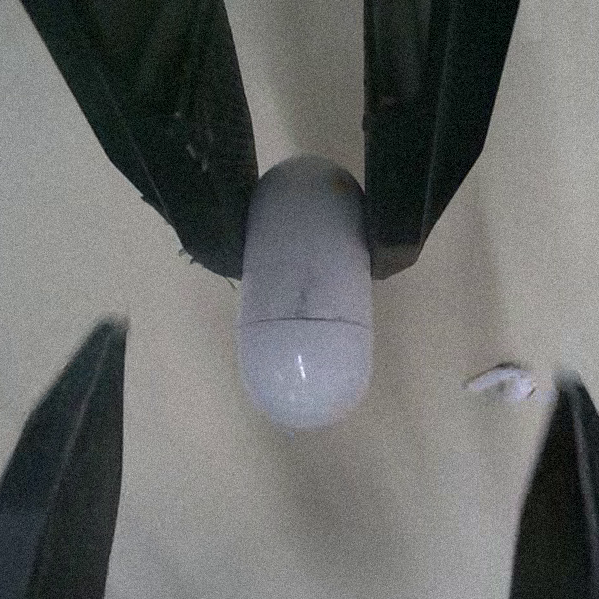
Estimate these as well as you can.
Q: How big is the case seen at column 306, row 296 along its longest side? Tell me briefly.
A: 0.042 m or so.
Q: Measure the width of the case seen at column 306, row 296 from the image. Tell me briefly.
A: Around 0.020 m across.
